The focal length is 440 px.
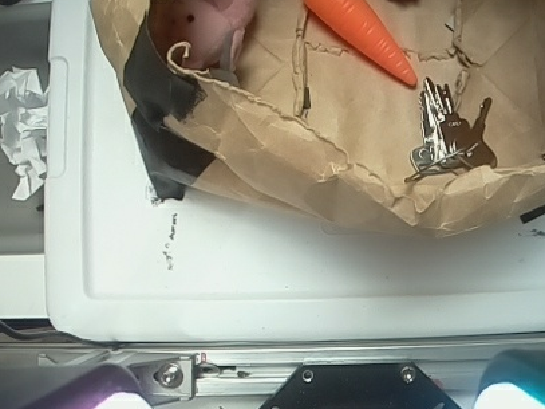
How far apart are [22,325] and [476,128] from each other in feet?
1.084

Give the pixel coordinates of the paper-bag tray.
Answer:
[291, 162]

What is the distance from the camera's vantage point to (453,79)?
0.292 meters

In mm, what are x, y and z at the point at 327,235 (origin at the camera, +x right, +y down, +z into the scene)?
(35, 20, 283)

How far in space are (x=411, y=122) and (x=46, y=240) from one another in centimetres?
25.4

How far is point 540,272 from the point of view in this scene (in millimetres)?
269

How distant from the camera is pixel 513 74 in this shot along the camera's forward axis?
28.8 cm

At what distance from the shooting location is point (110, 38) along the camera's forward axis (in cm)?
19.4

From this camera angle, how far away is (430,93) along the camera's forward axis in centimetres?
29.1

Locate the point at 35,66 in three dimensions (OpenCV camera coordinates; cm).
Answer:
(-17.0, -9.9, 32.1)

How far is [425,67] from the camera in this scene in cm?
29.6

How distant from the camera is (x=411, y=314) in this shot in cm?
27.1

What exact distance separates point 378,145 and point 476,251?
0.305ft

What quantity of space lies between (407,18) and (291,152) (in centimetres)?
19.0

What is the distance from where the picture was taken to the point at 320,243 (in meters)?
0.282
